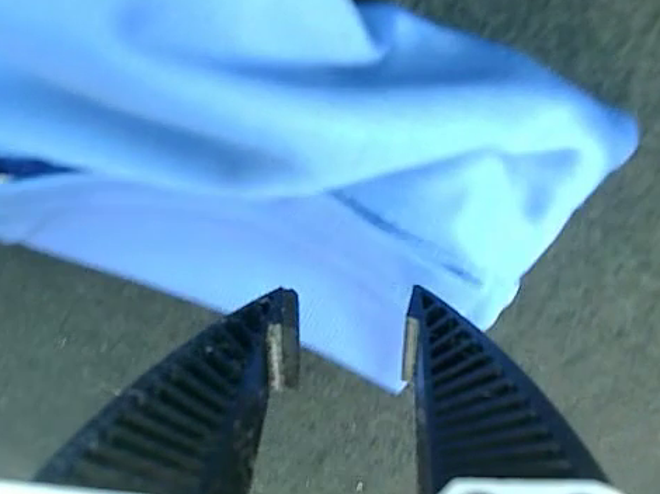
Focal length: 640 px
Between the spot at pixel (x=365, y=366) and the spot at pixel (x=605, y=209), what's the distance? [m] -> 0.074
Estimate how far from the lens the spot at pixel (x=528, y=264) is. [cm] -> 14.8
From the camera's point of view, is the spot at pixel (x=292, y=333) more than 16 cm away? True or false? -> false
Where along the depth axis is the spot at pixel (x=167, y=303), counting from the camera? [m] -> 0.175
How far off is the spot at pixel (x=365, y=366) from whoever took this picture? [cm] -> 17.7
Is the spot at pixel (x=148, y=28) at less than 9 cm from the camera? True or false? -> false
